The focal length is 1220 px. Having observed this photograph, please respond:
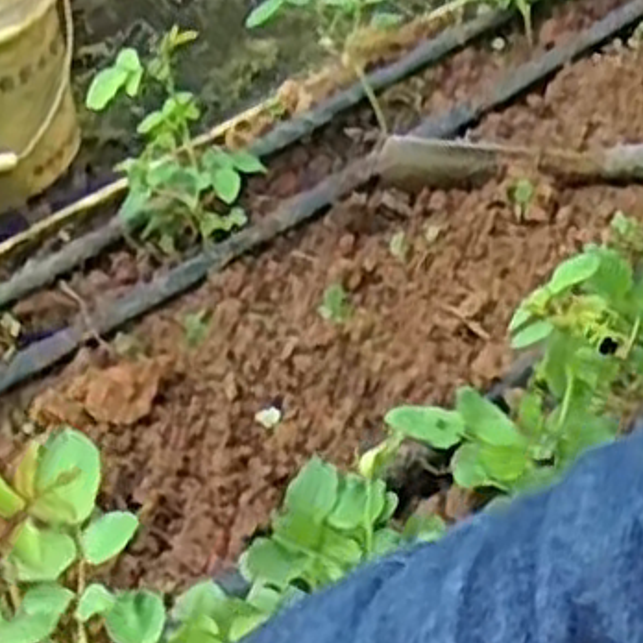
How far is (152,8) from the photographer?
1955 mm

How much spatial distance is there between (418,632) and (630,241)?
429mm

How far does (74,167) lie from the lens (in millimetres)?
1596

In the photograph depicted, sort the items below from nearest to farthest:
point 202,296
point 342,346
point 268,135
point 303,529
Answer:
point 303,529
point 342,346
point 202,296
point 268,135

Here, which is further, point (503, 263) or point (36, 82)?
point (36, 82)

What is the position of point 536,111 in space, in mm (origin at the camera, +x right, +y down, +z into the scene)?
(142, -138, 805)

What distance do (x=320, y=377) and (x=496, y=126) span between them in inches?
9.53

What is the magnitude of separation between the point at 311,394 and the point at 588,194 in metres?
0.213

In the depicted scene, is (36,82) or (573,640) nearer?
(573,640)

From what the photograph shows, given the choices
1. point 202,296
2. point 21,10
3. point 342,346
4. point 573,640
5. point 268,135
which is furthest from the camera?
point 21,10

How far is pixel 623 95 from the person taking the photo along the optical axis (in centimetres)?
77.8

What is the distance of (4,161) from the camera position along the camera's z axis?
1.420 meters

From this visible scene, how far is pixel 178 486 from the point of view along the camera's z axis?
60.0 cm

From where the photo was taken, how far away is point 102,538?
0.398 m

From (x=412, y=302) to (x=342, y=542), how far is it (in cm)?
24.5

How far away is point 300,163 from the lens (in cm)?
83.9

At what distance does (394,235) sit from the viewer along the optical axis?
733 mm

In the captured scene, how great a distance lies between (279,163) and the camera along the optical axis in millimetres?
838

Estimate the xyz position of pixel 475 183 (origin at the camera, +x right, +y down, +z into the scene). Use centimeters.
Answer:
(9.3, -8.3, 73.7)

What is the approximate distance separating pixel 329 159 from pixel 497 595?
1.986 feet

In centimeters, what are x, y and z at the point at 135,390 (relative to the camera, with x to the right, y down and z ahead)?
(-9.4, 3.5, 62.5)

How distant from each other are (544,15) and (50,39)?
69.4 centimetres
